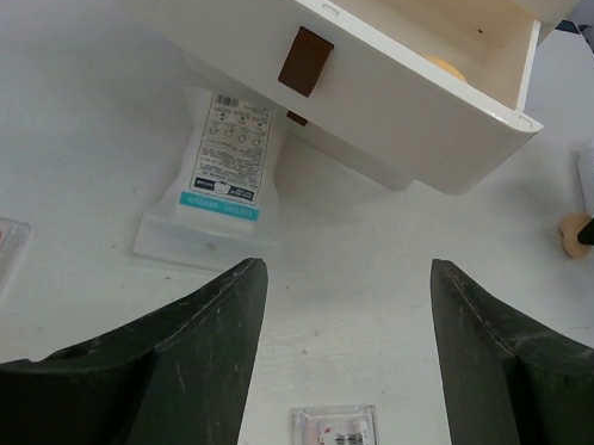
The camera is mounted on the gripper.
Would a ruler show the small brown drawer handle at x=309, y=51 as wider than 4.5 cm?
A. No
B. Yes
A
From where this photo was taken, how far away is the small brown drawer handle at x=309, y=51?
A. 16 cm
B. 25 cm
B
